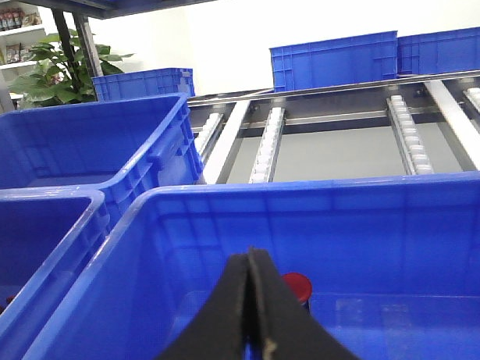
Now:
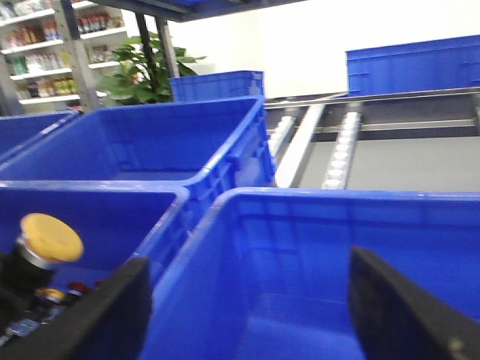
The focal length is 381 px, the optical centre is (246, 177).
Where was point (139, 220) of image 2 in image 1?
[52, 229]
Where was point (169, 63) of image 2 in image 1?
[92, 62]
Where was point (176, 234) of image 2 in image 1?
[91, 240]
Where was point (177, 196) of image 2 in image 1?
[91, 200]
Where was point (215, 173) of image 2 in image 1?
[135, 174]
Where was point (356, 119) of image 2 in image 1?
[280, 114]
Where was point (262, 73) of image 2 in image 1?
[191, 70]
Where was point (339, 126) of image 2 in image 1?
[265, 121]
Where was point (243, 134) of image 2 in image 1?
[164, 133]
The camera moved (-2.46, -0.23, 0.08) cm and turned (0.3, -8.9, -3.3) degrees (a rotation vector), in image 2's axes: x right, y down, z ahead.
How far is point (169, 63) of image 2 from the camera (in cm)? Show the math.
Match in image 1: (92, 62)
Lens distortion: small
Corrected for the turn = (92, 62) rotated by (-0.3, 8.9, 3.3) degrees = (164, 63)
Disparity in x = 164 - 169 = -5 px, too small to triangulate
Depth ~ 200.6 cm
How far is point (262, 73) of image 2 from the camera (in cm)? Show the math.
Match in image 1: (191, 70)
Lens distortion: small
Corrected for the turn = (191, 70) rotated by (-0.3, 8.9, 3.3) degrees = (257, 72)
Disparity in x = 257 - 262 = -5 px, too small to triangulate
Depth ~ 170.6 cm
